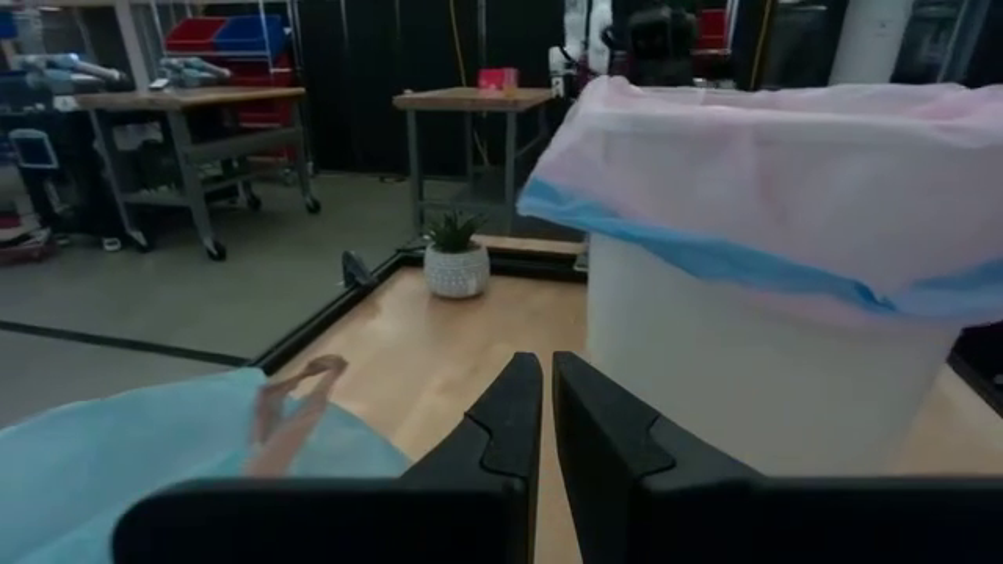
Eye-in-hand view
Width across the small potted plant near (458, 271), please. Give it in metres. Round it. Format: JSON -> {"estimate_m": 0.09}
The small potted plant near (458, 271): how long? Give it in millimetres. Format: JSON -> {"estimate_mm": 127}
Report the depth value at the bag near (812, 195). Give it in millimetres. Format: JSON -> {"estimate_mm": 236}
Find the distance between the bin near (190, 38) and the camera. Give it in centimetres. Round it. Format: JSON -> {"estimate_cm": 427}
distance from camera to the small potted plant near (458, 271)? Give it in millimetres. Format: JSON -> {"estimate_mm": 713}
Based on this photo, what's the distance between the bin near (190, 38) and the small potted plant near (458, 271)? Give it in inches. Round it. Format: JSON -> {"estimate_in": 192}
